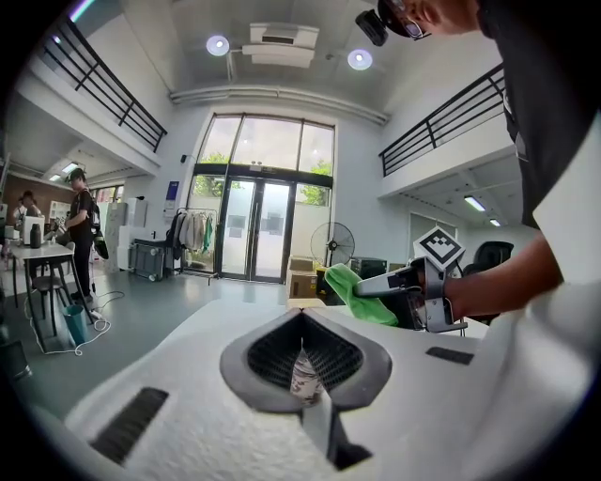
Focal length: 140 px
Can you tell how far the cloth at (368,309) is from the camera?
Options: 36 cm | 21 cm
21 cm
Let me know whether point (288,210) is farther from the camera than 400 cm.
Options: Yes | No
No
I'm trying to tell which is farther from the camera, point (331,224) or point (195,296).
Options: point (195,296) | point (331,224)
point (331,224)
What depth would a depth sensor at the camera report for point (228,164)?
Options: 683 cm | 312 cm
312 cm
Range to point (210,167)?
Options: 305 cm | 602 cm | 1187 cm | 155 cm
305 cm
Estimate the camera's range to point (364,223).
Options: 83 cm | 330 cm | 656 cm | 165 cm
330 cm
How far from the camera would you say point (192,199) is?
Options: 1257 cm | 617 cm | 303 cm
303 cm
